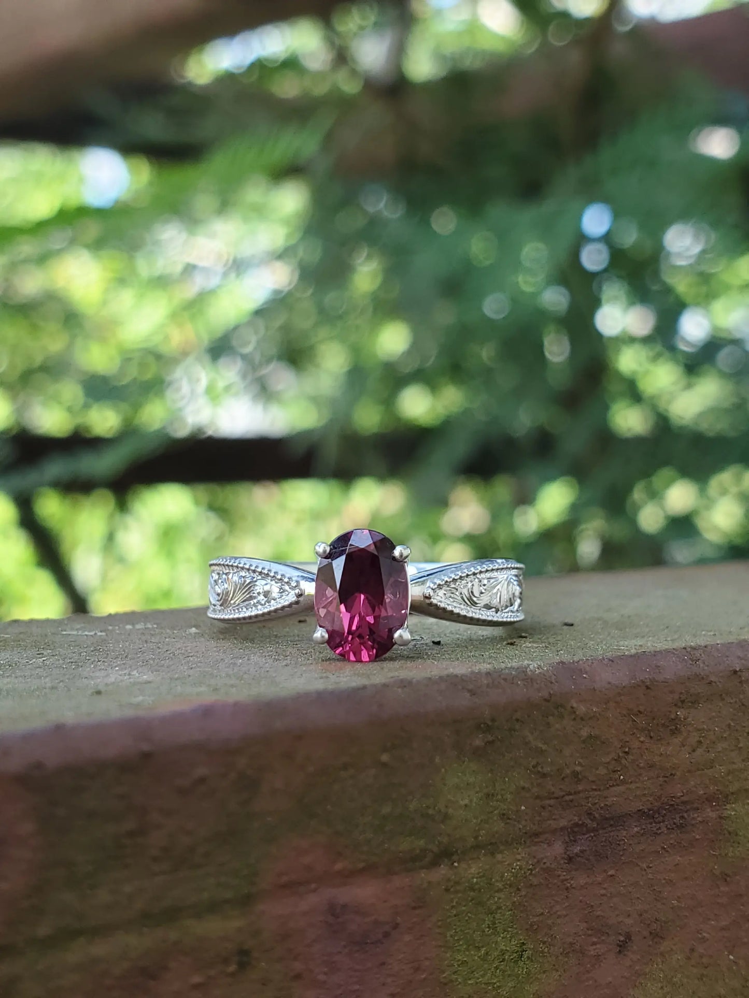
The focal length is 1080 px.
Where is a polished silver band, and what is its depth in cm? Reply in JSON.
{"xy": [426, 591], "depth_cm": 6.9}
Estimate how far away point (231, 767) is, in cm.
5.1
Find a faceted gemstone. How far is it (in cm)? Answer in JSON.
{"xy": [362, 595], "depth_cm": 6.7}
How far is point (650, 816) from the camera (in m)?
0.059
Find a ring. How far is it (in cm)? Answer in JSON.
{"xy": [367, 593], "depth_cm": 6.7}
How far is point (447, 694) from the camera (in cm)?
5.6
